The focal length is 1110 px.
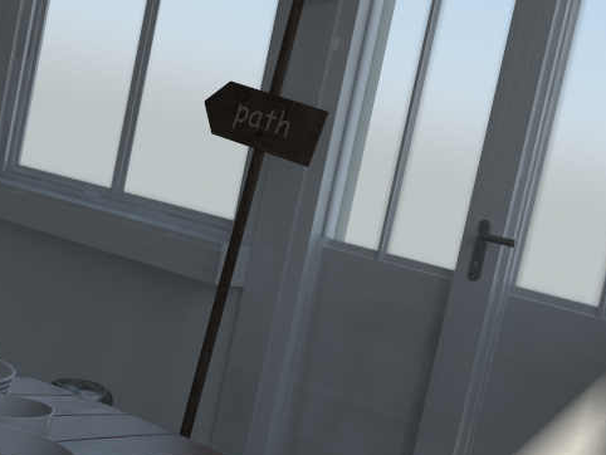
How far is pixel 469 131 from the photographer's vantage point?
3317 mm

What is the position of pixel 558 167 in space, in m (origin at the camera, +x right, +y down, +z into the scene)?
(0.71, -0.17, 3.15)

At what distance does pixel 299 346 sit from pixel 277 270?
0.25 metres

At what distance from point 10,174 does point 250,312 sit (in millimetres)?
1372

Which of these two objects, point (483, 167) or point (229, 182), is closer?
point (483, 167)

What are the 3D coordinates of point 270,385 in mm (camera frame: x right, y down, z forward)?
(-104, 512, 3593)

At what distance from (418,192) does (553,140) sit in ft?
1.48

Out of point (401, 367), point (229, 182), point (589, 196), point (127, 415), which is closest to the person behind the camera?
point (127, 415)

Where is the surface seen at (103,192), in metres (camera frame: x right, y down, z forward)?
(-0.75, -0.13, 4.17)

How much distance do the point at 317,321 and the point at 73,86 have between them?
4.84 ft

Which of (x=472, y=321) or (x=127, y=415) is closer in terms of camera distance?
(x=127, y=415)

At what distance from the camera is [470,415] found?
3.19 m

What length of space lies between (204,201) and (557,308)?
135 centimetres

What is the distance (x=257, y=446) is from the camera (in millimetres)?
3607

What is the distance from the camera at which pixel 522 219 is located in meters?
3.17

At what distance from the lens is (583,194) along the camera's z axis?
122 inches

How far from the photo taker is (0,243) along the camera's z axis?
14.5 feet

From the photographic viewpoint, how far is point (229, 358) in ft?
12.1

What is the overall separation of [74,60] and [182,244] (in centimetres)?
110

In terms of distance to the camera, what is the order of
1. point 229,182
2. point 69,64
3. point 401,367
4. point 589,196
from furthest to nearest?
1. point 69,64
2. point 229,182
3. point 401,367
4. point 589,196

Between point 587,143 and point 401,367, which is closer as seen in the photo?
point 587,143

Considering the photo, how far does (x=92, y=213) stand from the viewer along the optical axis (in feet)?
12.8

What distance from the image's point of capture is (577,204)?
311 cm
